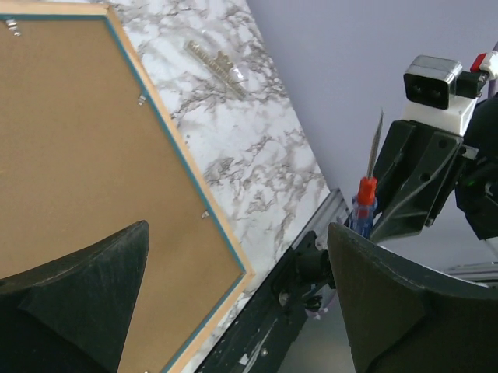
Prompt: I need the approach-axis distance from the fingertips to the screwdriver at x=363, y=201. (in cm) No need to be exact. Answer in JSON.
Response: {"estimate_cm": 7}

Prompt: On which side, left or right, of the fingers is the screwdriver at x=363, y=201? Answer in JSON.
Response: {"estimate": "right"}

